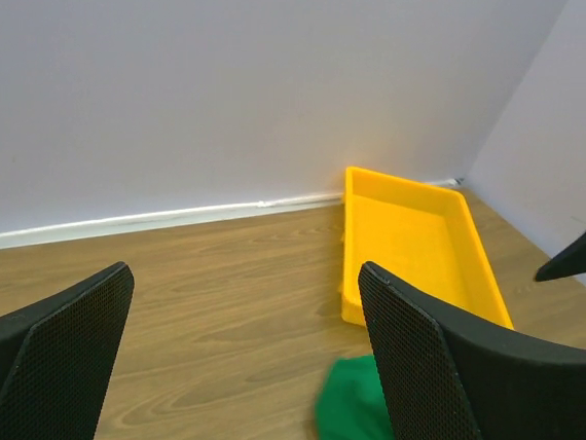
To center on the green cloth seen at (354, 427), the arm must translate right.
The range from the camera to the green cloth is 45.2 cm.
